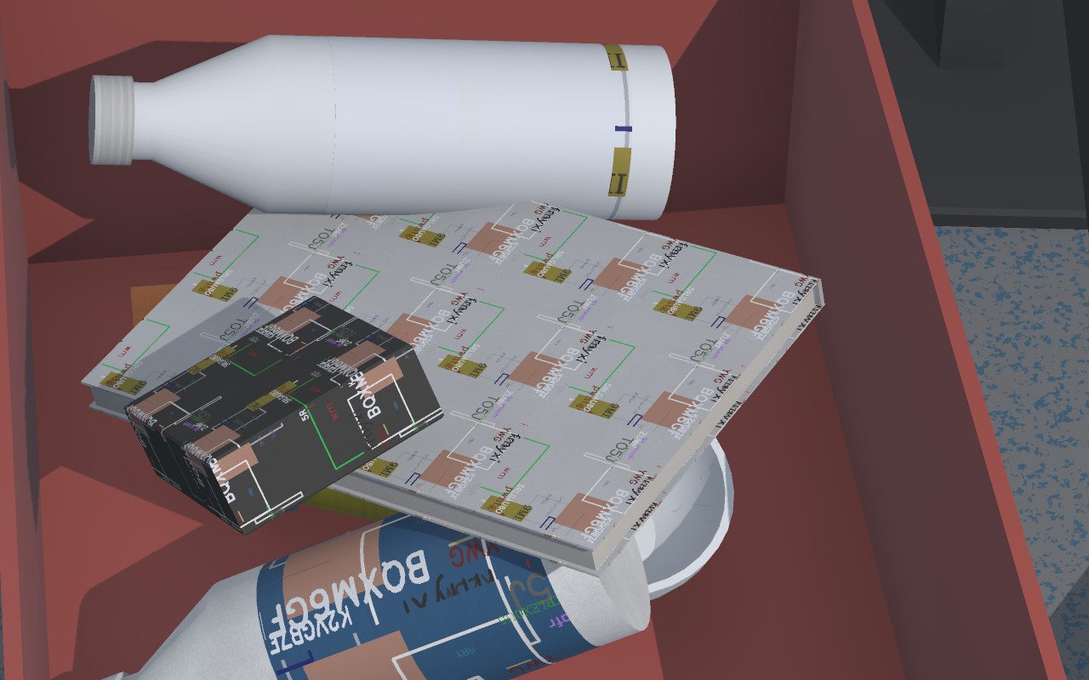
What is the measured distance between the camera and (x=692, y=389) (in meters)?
1.22

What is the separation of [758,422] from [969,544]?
21.8 centimetres

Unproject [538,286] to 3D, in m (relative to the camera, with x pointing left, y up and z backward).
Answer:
(0.002, 0.018, -1.269)

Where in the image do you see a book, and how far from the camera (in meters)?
(510, 354), 1.245 meters

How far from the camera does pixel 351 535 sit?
124.4 centimetres

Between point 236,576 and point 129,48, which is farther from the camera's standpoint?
point 129,48

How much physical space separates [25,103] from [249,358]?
225 millimetres

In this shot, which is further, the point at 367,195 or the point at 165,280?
the point at 165,280

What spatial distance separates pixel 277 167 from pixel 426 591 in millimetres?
159

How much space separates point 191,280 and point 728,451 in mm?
214

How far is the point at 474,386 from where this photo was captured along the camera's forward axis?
1236mm

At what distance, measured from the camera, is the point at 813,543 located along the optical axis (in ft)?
4.46

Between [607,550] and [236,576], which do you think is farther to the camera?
[236,576]

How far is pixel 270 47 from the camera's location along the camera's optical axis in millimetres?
1288

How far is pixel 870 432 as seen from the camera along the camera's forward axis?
1343mm

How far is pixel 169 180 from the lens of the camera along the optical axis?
1.43 m

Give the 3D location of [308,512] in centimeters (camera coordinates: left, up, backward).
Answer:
(8.4, -6.1, -136.7)

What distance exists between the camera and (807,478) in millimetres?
1382
